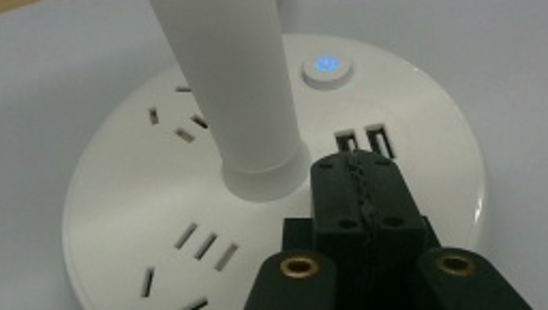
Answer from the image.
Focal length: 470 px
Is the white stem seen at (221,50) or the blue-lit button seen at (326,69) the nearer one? the white stem
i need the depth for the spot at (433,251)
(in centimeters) about 7.4 cm
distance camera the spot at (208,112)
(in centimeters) about 10.5 cm
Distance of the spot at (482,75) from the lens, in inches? about 6.9 in
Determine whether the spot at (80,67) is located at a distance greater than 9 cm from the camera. yes
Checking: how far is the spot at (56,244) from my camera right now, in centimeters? about 16.1 cm
